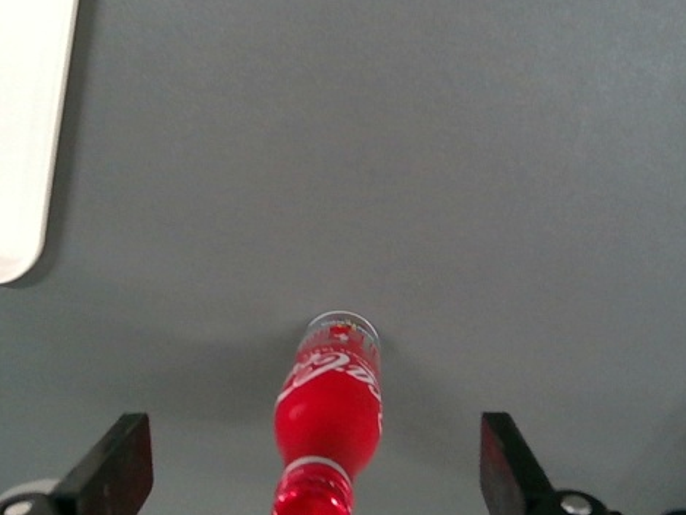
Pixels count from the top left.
lateral move to align with the bottle @ (x=327, y=438) (cm): 0.2 right
vertical aim offset for the bottle @ (x=327, y=438), gripper frame (cm): 4.2 down
fingers to the bottle @ (x=327, y=438) forward along the approach axis (cm): 7.2
